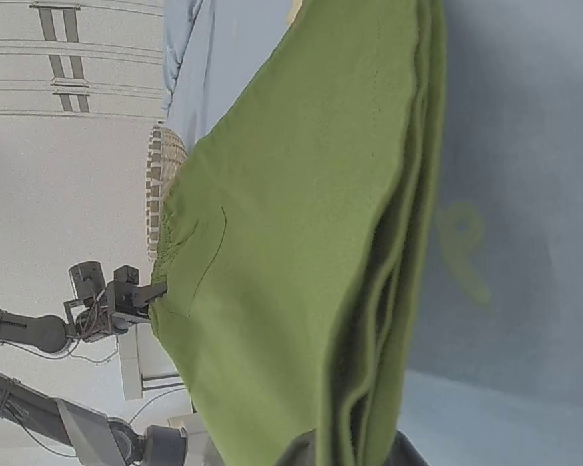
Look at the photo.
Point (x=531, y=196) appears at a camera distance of 0.088 meters.
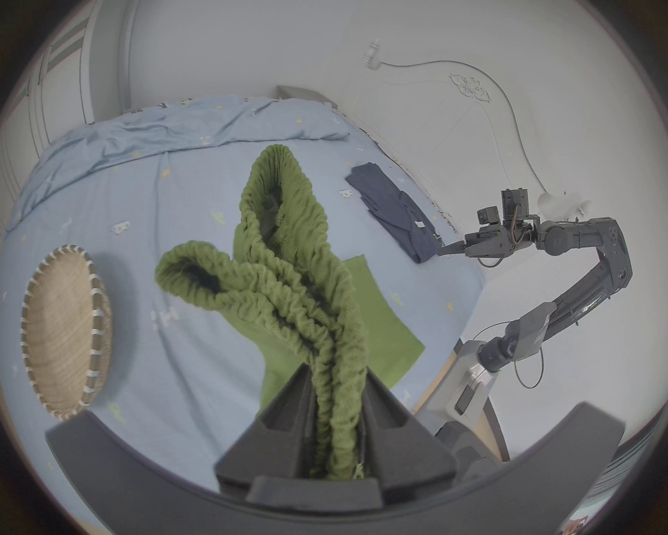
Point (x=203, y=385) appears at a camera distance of 0.204 meters.
